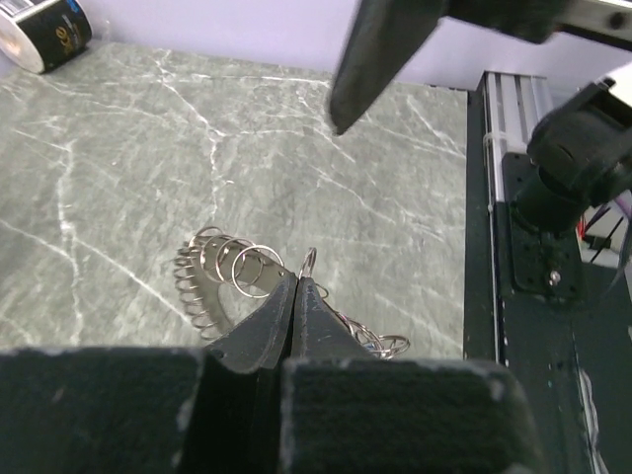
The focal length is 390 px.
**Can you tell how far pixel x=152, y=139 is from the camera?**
The camera is 20.0 inches from pixel x=152, y=139.

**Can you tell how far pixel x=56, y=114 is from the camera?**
The camera is 21.2 inches from pixel x=56, y=114.

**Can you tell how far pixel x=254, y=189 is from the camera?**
The camera is 18.1 inches from pixel x=254, y=189.

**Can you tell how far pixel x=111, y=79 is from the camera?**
The camera is 23.2 inches from pixel x=111, y=79.

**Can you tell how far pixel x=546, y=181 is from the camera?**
The camera is 14.9 inches from pixel x=546, y=181.

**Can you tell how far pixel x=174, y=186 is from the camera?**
The camera is 18.2 inches from pixel x=174, y=186.

